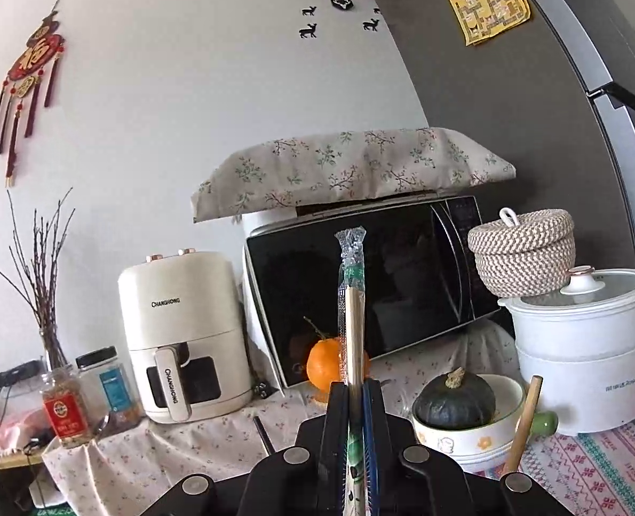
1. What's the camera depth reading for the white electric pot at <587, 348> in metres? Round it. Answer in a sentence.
The white electric pot at <587, 348> sits about 0.26 m away.
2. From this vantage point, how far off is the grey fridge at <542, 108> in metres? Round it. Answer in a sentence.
It's roughly 0.53 m from the lens.
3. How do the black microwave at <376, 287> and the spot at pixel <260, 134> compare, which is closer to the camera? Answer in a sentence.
It looks like the black microwave at <376, 287> is nearer.
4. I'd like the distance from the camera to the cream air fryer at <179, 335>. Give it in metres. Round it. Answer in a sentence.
That's 0.50 m.
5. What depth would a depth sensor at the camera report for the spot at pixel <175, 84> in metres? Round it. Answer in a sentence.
The camera is 0.85 m from the spot at pixel <175, 84>.
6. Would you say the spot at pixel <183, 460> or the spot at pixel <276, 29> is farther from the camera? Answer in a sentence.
The spot at pixel <276, 29> is more distant.
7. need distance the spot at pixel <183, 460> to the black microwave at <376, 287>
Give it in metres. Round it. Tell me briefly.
Straight line: 0.46 m.
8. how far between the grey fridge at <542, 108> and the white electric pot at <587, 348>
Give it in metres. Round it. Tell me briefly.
Estimated: 0.54 m.
